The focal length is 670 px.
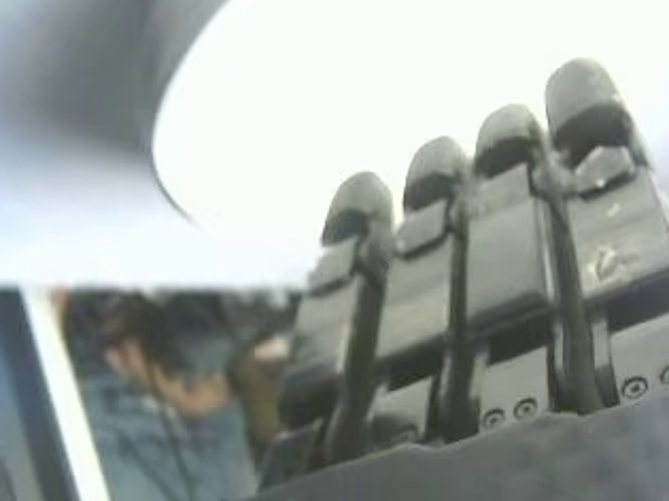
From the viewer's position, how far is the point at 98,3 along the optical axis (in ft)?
0.60

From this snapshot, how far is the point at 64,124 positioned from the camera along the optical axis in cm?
22.1

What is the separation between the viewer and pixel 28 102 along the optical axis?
0.21 m

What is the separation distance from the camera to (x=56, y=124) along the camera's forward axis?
220 mm

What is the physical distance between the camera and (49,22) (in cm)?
18.2
